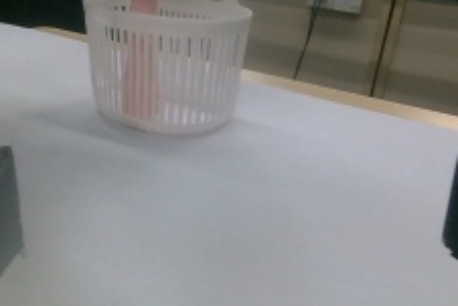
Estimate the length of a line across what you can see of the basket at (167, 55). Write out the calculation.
Real size ≈ 12.4 cm
Opposite edges: (90, 49), (245, 33)
Size in pixels = √((245 - 90)² + (49 - 33)²) = 156 px
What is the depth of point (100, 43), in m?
0.34
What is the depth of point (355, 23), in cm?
142.6
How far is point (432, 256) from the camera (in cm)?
23.8
